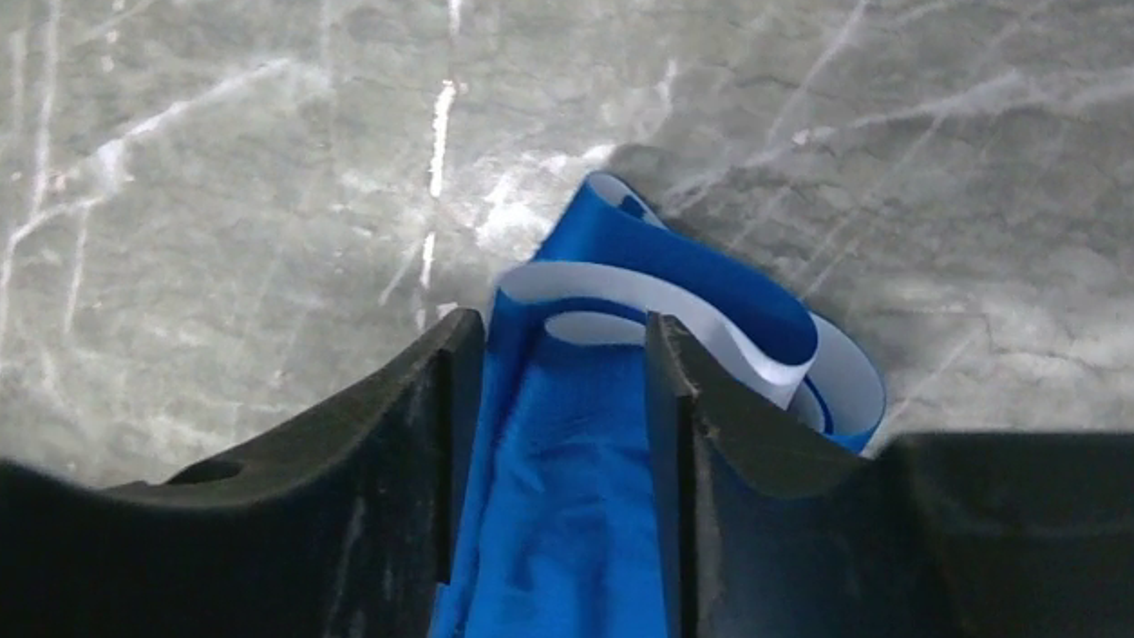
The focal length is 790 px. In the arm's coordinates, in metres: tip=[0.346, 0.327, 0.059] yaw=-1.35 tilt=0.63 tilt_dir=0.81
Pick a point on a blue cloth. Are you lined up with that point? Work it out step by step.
Blue cloth: at (550, 599)
Going straight down, the gripper lands at: (614, 276)
Offset right in the image: about -0.012 m
Offset up in the image: about -0.085 m
Image right, in the arm's axes = (cos(yaw), sin(yaw)) = (cos(-1.35), sin(-1.35)) = (0.219, -0.976)
Image up, in the arm's axes = (-sin(yaw), cos(yaw)) = (0.976, 0.219)
Move = offset right * image right + offset up * image up = -0.012 * (0.219, -0.976) + (-0.085) * (0.976, 0.219) = (-0.086, -0.007) m
New position = tip + move = (0.346, 0.327) + (-0.086, -0.007) = (0.260, 0.320) m
Length of the move = sqrt((-0.086)^2 + (-0.007)^2) = 0.086 m
Lined up (within 0.02 m)? 0.086 >= 0.02, so no
